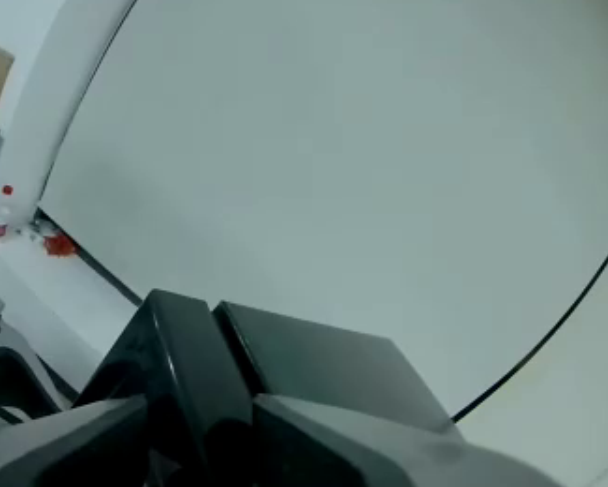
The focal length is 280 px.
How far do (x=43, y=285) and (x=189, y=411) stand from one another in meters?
1.034

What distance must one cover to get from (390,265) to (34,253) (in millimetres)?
1229

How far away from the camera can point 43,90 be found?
543 mm

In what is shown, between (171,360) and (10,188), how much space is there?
102.2 cm

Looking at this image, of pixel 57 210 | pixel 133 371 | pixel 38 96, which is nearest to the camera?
pixel 133 371

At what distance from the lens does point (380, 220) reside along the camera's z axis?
2.702 ft

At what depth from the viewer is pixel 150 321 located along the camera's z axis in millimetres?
103

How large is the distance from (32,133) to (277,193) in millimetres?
801

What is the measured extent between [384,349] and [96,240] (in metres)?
0.945

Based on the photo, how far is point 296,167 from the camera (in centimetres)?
78.5

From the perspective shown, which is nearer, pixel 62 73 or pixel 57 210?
pixel 62 73

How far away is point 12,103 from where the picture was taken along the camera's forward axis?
47.5 cm

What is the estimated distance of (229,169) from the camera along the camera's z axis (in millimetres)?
778

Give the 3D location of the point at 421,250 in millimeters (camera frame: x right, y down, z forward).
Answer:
(337, 16, 845)

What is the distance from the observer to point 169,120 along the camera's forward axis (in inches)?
29.00

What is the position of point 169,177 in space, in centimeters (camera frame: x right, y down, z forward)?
(-39.0, -20.9, 77.5)

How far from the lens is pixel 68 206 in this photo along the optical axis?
30.50 inches

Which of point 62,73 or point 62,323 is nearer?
point 62,73

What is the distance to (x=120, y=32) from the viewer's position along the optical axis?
655 millimetres

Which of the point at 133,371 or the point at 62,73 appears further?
the point at 62,73

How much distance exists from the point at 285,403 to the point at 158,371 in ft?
0.167

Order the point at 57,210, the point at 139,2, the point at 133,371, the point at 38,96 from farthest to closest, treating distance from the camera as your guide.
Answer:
the point at 57,210 → the point at 139,2 → the point at 38,96 → the point at 133,371

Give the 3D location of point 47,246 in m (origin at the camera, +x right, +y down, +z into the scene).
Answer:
(-0.955, -0.004, 0.782)
